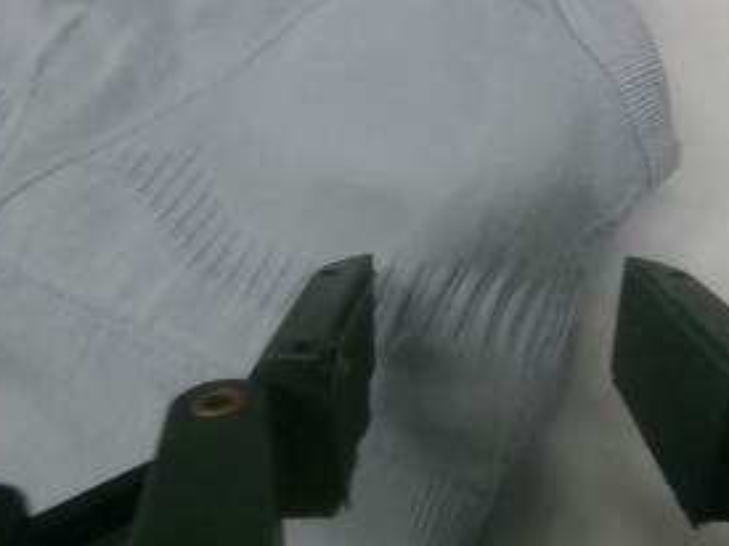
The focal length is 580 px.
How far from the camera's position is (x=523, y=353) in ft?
0.396

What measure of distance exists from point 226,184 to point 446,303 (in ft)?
0.287

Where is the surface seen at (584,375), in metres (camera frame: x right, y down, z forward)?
(0.051, 0.023, 0.127)

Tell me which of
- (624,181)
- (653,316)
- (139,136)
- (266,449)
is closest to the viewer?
(266,449)

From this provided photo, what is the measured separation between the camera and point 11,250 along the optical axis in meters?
0.191

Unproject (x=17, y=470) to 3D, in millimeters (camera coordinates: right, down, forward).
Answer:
(-85, 49, 154)

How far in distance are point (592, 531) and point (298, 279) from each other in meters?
0.094

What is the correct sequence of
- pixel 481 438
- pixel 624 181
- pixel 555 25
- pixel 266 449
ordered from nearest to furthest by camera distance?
pixel 266 449 → pixel 481 438 → pixel 624 181 → pixel 555 25

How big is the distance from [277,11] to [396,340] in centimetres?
13.5

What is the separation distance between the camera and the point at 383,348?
125 millimetres

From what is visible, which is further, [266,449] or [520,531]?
[520,531]

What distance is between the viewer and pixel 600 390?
13.0 cm

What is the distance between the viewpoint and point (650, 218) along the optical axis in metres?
0.151

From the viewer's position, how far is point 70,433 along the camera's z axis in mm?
153

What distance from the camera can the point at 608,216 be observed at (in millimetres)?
136

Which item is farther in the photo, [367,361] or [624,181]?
[624,181]

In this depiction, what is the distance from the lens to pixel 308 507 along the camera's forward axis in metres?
0.079

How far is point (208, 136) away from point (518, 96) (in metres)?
0.098

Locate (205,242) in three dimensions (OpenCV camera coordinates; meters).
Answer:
(-0.045, -0.009, 0.174)

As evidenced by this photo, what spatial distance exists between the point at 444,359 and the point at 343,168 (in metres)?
0.073

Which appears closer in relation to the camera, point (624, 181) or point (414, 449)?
point (414, 449)

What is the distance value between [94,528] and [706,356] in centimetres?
7.6

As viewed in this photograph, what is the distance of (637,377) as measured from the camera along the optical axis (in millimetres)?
88
